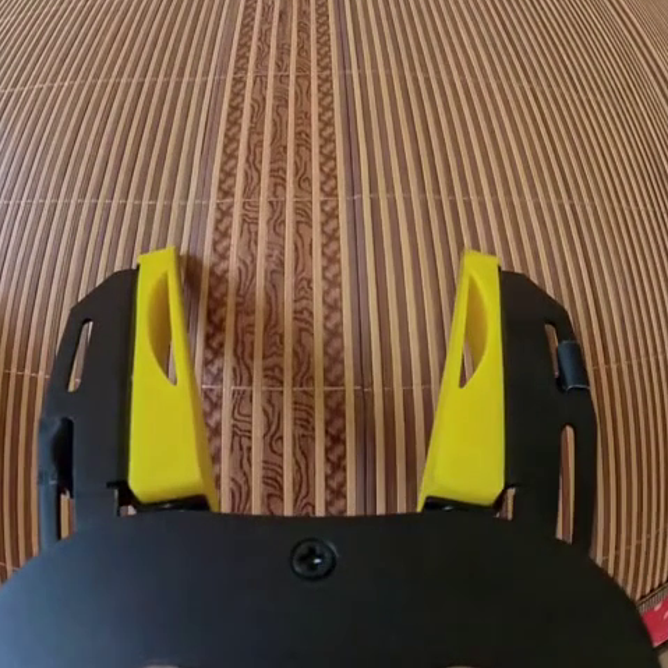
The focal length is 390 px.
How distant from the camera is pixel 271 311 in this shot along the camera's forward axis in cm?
13.5

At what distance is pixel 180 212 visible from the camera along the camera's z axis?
0.138 m

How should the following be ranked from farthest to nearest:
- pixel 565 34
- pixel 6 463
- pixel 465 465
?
pixel 565 34
pixel 6 463
pixel 465 465

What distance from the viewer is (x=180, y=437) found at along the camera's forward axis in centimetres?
7.0

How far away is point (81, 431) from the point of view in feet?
0.226

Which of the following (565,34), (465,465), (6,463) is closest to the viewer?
(465,465)

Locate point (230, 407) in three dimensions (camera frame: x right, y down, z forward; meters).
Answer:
(-0.034, 0.026, 0.129)

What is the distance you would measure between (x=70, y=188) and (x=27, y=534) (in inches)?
5.63

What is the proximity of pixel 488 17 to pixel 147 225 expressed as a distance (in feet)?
0.747

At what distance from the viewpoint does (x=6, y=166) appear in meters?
0.134

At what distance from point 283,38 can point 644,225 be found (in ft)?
0.682

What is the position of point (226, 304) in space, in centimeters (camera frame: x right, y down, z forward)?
(-3.8, -1.0, 13.4)

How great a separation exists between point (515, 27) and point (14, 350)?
1.022 ft

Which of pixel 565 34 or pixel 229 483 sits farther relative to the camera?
pixel 565 34

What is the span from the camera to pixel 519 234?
0.148 m

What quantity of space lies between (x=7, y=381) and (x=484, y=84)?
0.836 ft

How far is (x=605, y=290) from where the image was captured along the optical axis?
14.7 cm

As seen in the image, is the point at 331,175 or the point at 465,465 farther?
the point at 331,175

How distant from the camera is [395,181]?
147mm

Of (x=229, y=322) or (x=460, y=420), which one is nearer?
(x=460, y=420)

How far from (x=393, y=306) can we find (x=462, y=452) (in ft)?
0.244

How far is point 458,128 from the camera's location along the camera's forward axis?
0.155m

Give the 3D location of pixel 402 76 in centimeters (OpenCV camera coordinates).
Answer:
(3.5, -12.2, 15.9)
